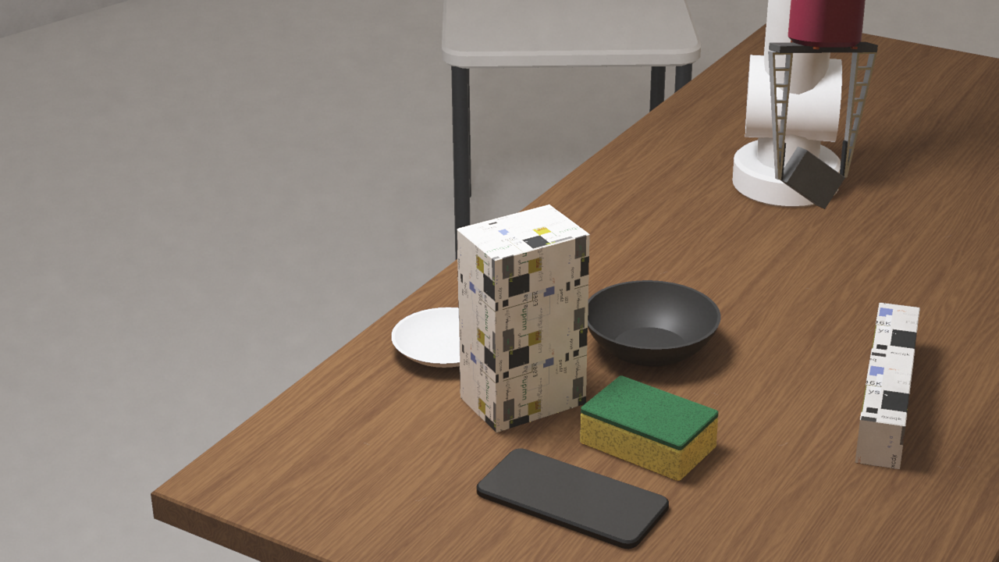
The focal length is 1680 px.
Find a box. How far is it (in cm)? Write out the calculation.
Location: (523, 316)
Opposite edges: (522, 211), (527, 422)
Size in pixels = √((527 - 522)² + (422 - 211)²) = 211 px
Real size ≈ 18.7 cm
Distance from the camera = focal length · real size / size in pixels = 1680 · 18.7 / 211 = 148.9 cm
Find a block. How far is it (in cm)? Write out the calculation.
Location: (812, 177)
Opposite edges: (799, 194), (822, 161)
Size in pixels = √((822 - 799)² + (194 - 161)²) = 40 px
Real size ≈ 3.2 cm
Distance from the camera = focal length · real size / size in pixels = 1680 · 3.2 / 40 = 134.4 cm
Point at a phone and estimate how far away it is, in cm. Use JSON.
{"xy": [574, 498], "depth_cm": 137.2}
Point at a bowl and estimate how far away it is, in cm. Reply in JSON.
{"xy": [430, 337], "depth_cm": 160.6}
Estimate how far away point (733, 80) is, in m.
2.178
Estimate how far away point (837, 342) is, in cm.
160.1
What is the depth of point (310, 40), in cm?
413.8
